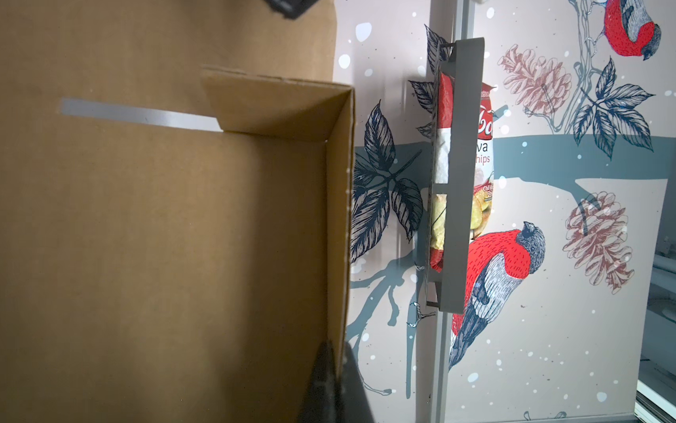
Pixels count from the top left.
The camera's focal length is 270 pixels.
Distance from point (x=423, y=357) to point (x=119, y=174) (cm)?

70.0 centimeters.

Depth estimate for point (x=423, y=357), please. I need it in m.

0.646 meters.

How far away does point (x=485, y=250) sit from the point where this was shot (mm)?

613 millimeters.

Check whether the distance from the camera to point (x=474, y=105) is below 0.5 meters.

Yep.

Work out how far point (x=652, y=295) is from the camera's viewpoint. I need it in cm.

65.2 centimeters.

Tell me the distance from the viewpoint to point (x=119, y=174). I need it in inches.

4.0 inches.

